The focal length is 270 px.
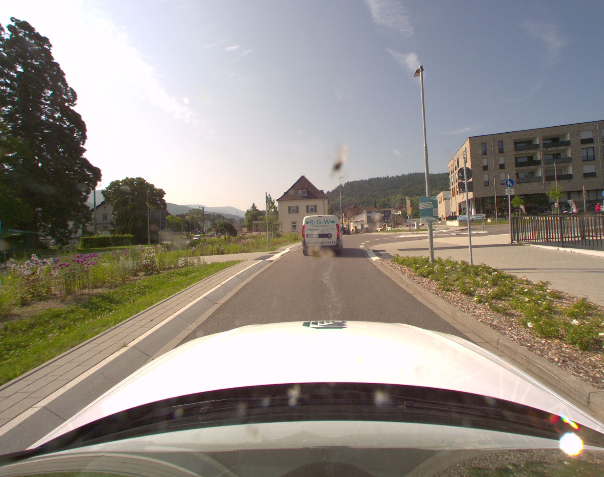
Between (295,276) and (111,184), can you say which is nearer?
(295,276)

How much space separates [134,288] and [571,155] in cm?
6733

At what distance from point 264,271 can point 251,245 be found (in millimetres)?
11357

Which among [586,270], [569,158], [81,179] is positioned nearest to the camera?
[586,270]

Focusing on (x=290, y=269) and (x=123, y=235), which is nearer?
(x=290, y=269)

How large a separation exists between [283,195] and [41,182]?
39.9 meters

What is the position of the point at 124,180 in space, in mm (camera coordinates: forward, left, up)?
(79889, 50244, 16672)

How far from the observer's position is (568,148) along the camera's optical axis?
149 feet

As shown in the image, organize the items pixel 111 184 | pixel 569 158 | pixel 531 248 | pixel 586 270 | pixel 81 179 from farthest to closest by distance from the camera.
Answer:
pixel 111 184 → pixel 569 158 → pixel 81 179 → pixel 531 248 → pixel 586 270

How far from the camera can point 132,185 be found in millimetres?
79915

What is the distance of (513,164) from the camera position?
47912mm

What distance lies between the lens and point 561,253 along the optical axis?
29.1 feet

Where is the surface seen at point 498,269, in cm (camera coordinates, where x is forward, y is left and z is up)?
(680, -517, -81)

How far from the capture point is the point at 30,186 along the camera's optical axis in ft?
108

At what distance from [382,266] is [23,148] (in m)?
35.8

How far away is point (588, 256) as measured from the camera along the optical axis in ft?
26.9

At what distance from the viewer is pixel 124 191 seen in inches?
3148

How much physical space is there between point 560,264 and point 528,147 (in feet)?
184

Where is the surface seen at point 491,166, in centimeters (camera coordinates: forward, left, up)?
(4926, -3721, 1394)

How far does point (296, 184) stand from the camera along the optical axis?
213 ft

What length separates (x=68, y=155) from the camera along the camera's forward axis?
3760cm

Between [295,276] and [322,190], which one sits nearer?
[295,276]

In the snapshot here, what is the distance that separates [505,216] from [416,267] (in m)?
51.4
